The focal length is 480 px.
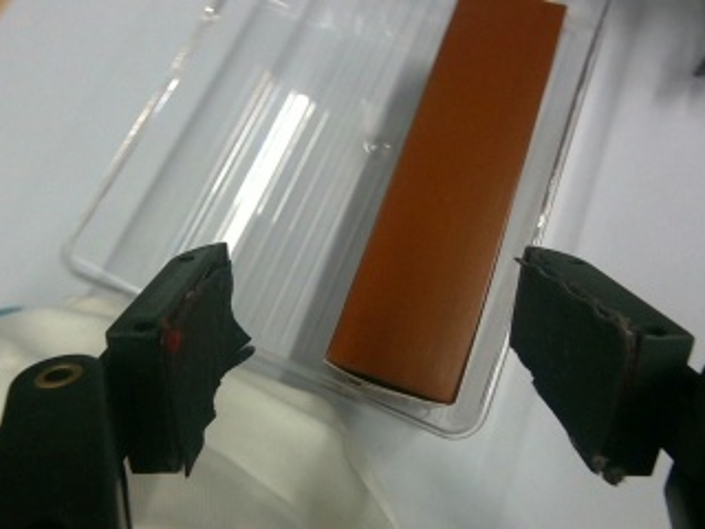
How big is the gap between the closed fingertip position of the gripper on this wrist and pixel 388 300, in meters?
0.07

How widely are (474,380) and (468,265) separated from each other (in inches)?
2.84

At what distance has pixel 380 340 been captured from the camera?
174mm

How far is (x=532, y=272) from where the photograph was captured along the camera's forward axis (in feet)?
0.31

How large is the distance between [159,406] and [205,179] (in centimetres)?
21.0

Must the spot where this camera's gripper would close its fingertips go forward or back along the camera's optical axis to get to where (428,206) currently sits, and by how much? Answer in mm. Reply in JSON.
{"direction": "forward", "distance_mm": 78}

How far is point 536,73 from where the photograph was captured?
209 millimetres

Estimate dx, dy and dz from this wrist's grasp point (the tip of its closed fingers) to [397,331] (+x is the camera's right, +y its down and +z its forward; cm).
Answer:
(1.2, 1.7, 6.1)

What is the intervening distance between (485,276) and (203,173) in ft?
0.54

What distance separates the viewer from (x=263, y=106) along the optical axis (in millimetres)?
275

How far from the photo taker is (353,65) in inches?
11.11

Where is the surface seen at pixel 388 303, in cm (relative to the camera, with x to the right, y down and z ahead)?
(1.3, 1.4, 17.9)

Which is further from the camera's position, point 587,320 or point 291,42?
point 291,42

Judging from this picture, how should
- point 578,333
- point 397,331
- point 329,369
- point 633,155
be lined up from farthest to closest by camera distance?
point 633,155 → point 329,369 → point 397,331 → point 578,333

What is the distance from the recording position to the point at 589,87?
275mm

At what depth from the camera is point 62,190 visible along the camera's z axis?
26.1 centimetres

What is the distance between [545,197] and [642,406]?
0.656 feet

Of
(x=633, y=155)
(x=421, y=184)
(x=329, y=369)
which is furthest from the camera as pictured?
(x=633, y=155)

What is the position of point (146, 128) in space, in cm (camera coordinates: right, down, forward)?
(-12.0, -7.9, 27.1)

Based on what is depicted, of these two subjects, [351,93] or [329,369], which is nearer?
[329,369]

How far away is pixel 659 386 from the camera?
7.1cm

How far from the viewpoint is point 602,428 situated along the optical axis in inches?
2.95

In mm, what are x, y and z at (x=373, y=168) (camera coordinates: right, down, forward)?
(11, -52, 261)

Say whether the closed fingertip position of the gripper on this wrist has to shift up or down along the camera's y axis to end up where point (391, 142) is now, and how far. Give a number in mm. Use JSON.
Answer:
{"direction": "up", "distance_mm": 75}

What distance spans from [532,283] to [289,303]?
160 mm

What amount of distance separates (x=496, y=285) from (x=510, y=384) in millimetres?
48

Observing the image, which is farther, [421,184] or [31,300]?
[31,300]
